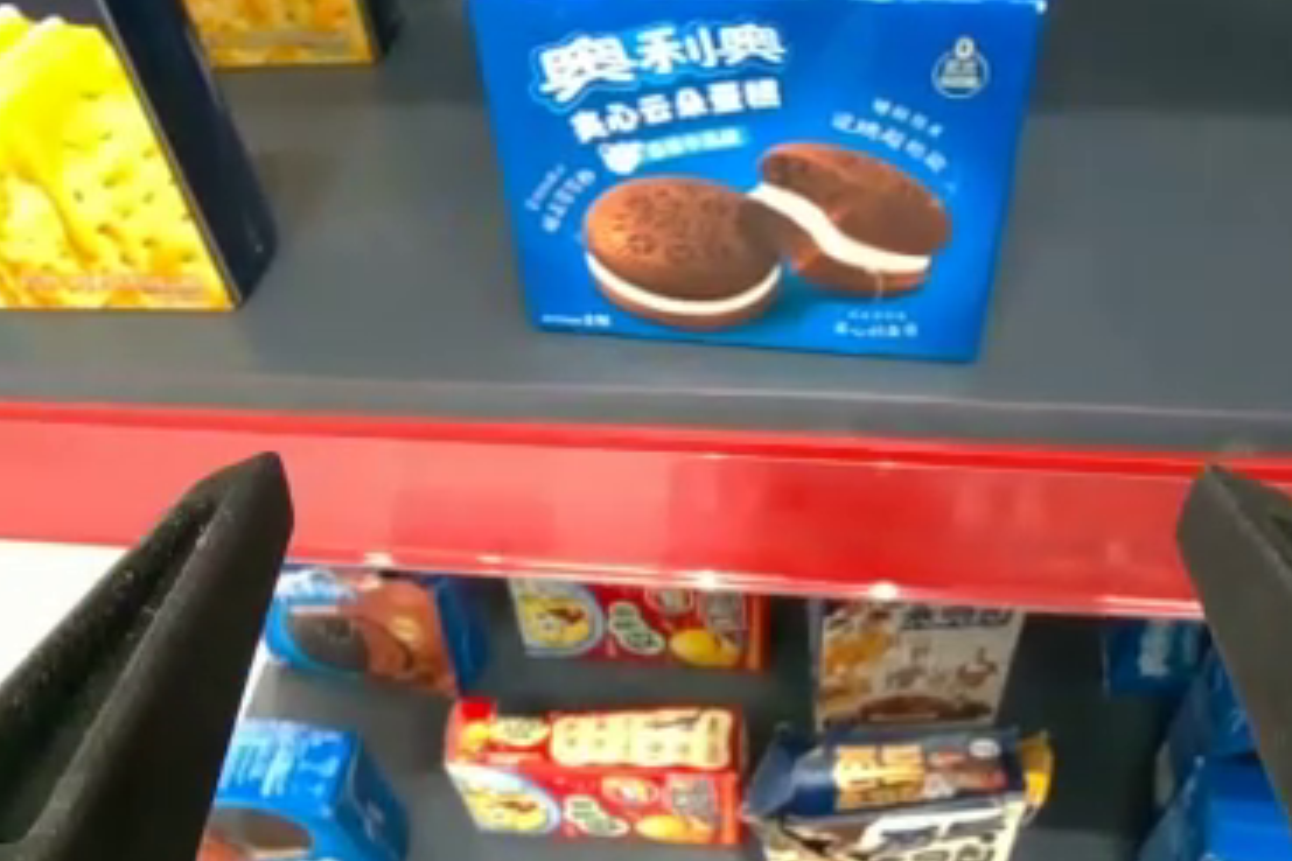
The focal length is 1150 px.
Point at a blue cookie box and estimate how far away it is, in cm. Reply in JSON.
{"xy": [758, 131], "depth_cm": 23.5}
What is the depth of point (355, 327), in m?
0.294
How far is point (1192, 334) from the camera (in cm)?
27.1
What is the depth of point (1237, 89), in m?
0.328
